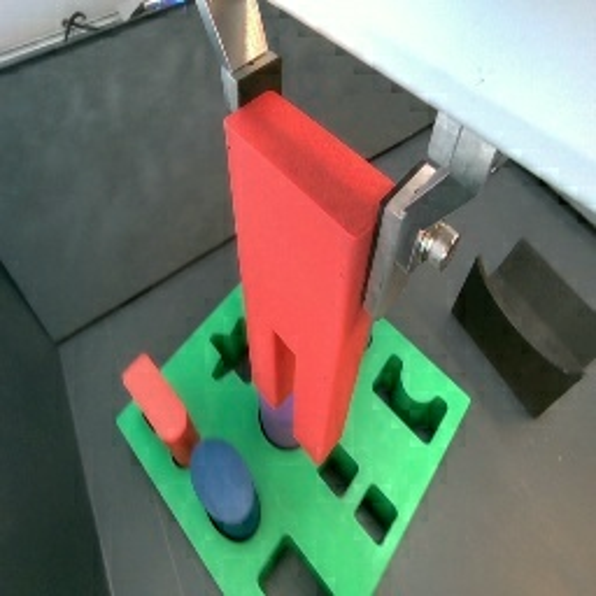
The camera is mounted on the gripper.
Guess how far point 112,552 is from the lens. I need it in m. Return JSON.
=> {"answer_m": 0.325}
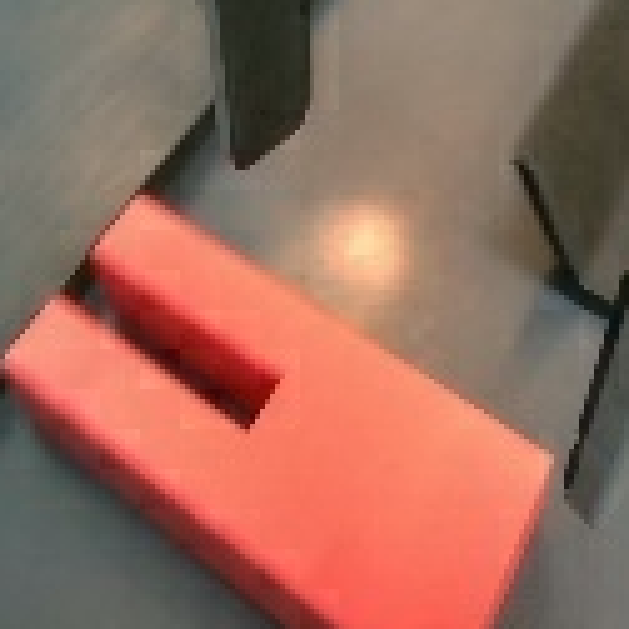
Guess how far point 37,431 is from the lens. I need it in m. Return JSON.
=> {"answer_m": 0.253}
